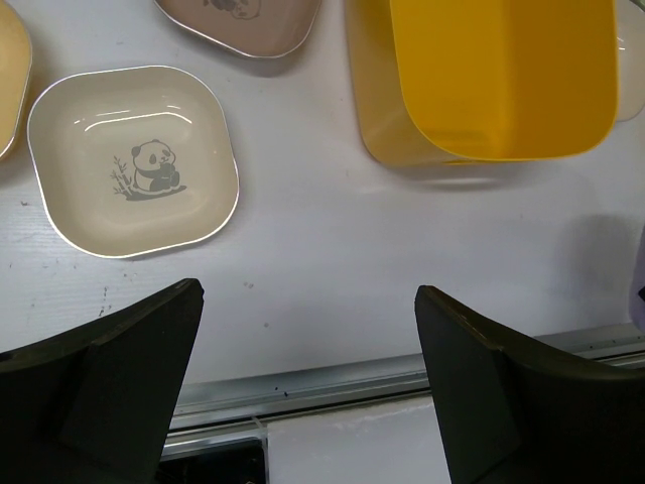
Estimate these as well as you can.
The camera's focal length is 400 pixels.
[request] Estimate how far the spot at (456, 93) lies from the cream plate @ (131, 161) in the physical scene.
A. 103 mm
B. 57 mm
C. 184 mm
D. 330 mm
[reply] D. 330 mm
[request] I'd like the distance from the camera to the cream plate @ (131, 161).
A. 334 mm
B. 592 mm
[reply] A. 334 mm
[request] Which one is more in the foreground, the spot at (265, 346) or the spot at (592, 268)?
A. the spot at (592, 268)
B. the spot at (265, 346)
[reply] B. the spot at (265, 346)
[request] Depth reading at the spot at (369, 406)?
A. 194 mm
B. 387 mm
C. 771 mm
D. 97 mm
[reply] B. 387 mm
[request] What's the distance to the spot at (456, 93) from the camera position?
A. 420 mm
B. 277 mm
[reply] A. 420 mm
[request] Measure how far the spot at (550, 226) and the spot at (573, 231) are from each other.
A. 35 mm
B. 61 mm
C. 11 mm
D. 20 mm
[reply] A. 35 mm
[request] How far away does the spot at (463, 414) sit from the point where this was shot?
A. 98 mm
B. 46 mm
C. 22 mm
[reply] A. 98 mm
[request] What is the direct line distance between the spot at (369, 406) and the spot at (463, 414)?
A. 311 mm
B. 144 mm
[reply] A. 311 mm
